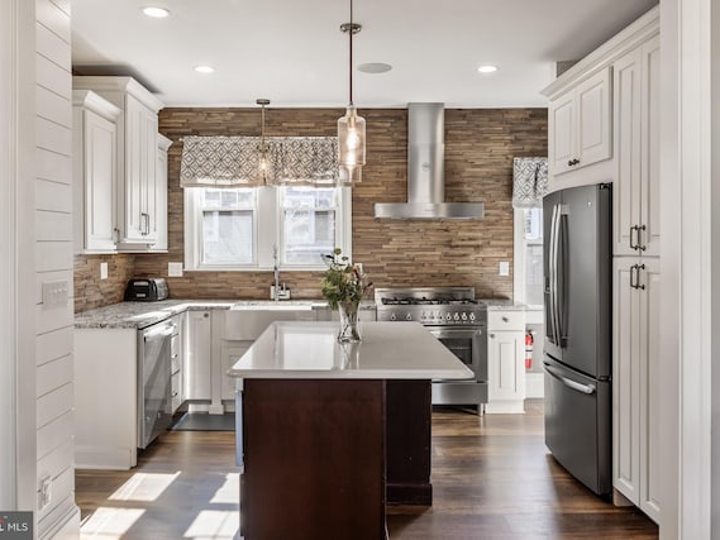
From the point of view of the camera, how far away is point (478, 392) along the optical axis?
15.5ft

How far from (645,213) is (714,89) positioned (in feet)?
3.13

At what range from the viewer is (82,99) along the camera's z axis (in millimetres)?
3408

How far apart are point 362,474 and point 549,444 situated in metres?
1.88

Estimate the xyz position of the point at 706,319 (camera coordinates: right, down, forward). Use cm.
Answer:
(109, 15, 182)

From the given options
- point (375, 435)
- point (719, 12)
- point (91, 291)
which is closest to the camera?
point (719, 12)

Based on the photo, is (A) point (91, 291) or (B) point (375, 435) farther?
(A) point (91, 291)

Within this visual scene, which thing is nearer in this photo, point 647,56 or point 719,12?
point 719,12

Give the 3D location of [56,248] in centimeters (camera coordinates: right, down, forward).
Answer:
(-126, -9, 236)

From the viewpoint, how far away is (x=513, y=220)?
527cm

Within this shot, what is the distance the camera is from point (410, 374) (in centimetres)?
212

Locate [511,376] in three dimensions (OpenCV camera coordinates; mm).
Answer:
(1255, 879, 4772)

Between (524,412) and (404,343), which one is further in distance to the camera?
(524,412)

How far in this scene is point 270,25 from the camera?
332 centimetres

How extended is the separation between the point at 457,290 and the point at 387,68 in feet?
6.75

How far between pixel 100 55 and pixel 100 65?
252 mm

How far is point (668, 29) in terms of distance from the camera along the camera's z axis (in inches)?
73.7

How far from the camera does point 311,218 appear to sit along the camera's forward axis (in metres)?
5.28

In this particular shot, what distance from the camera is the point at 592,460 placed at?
10.2 ft

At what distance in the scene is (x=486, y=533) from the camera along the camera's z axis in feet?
8.93

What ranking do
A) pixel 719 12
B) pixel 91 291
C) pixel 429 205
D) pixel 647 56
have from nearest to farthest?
1. pixel 719 12
2. pixel 647 56
3. pixel 91 291
4. pixel 429 205

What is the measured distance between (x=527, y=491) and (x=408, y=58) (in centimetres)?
282

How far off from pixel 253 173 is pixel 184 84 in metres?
0.96
